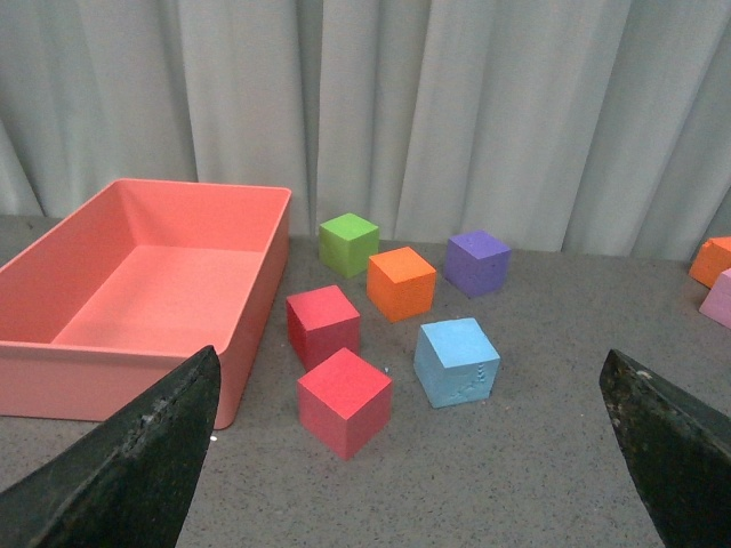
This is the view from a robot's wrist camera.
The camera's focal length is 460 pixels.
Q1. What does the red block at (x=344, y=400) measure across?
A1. 0.081 m

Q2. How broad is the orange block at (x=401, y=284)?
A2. 0.094 m

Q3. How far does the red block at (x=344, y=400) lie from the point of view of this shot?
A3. 0.376 m

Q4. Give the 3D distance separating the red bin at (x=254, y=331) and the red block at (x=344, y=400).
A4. 0.141 m

